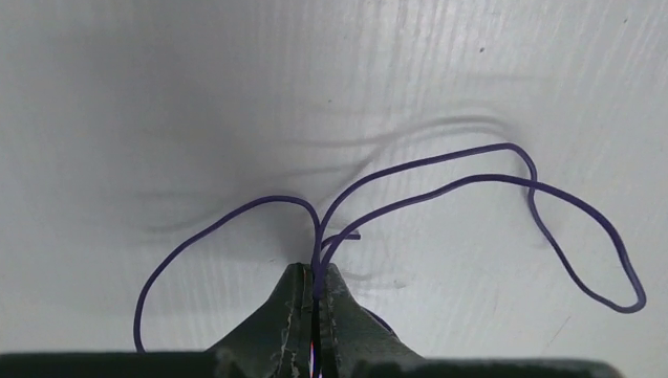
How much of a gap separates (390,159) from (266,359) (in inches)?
3.56

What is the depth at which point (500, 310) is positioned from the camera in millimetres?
188

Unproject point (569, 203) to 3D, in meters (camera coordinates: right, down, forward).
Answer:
(0.084, 0.005, 0.165)

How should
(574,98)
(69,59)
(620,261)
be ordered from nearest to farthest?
(69,59) < (574,98) < (620,261)

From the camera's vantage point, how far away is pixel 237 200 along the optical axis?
148 mm

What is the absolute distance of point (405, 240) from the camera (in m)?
0.164

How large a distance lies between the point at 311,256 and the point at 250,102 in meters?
0.058

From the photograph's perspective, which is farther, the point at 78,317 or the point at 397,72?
the point at 78,317

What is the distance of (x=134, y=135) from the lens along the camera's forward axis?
13.4cm

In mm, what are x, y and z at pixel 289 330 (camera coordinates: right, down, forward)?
(-9, 27, 86)

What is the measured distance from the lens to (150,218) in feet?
0.485

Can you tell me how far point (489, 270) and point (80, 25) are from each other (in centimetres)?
15.7

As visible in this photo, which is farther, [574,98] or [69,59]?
[574,98]

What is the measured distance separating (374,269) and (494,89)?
7.5cm

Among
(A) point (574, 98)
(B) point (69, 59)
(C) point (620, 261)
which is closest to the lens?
(B) point (69, 59)

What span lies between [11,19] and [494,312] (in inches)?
7.54

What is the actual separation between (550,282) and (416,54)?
111mm

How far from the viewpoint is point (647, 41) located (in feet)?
0.455

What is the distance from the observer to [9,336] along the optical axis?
165 millimetres

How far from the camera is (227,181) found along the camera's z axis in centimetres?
14.4

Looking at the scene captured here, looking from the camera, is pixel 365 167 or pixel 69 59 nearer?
pixel 69 59

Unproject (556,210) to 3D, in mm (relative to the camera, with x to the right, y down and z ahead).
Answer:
(80, 8, 166)

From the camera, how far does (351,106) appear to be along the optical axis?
0.137m
